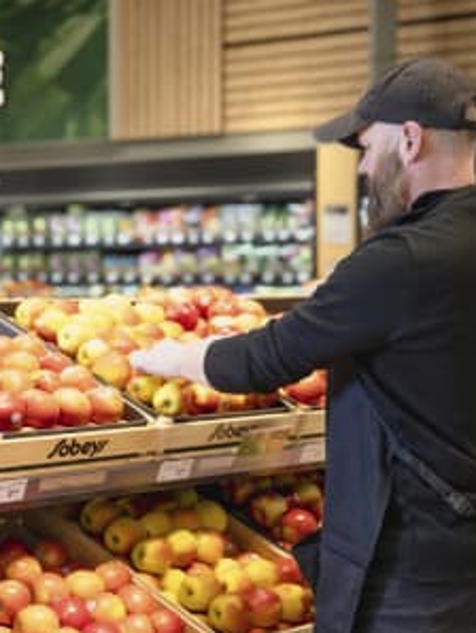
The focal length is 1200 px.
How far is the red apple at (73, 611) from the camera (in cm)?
267.4
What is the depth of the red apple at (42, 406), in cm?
257.2
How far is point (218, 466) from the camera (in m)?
2.854
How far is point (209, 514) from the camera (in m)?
3.203
